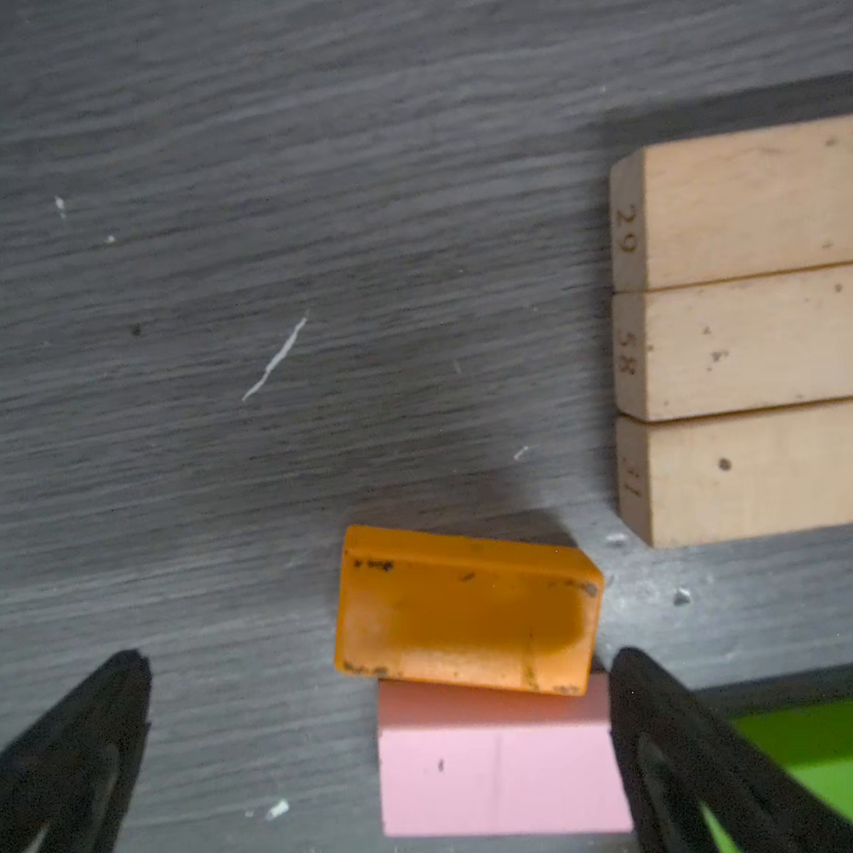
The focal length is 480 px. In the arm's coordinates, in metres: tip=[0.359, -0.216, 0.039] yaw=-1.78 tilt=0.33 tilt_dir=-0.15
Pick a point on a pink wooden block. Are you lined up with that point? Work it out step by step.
Pink wooden block: pixel (493, 768)
Going straight down, the gripper lands at: (369, 643)
Gap right in the image ≈ 0.029 m
Gap up in the image ≈ -0.031 m
Image right, in the arm's axes = (cos(yaw), sin(yaw)) = (cos(-1.78), sin(-1.78)) = (-0.208, -0.978)
Image up, in the arm's axes = (-sin(yaw), cos(yaw)) = (0.978, -0.208)
Move = gap right * image right + gap up * image up = 0.029 * (-0.208, -0.978) + (-0.031) * (0.978, -0.208) = (-0.036, -0.022) m
New position = tip + move = (0.359, -0.216) + (-0.036, -0.022) = (0.323, -0.238) m
Length of the move = sqrt((-0.036)^2 + (-0.022)^2) = 0.042 m
Lined up (within 0.02 m)? 0.042 >= 0.02, so no
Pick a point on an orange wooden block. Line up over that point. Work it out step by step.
Orange wooden block: pixel (468, 609)
Going straight down, the gripper lands at: (369, 643)
Gap right in the image ≈ 0.022 m
Gap up in the image ≈ 0.008 m
Image right, in the arm's axes = (cos(yaw), sin(yaw)) = (cos(-1.78), sin(-1.78)) = (-0.208, -0.978)
Image up, in the arm's axes = (-sin(yaw), cos(yaw)) = (0.978, -0.208)
Move = gap right * image right + gap up * image up = 0.022 * (-0.208, -0.978) + 0.008 * (0.978, -0.208) = (0.003, -0.023) m
New position = tip + move = (0.359, -0.216) + (0.003, -0.023) = (0.362, -0.239) m
Length of the move = sqrt(0.003^2 + (-0.023)^2) = 0.023 m
Lined up before the move (within 0.02 m)? 0.023 >= 0.02, so no
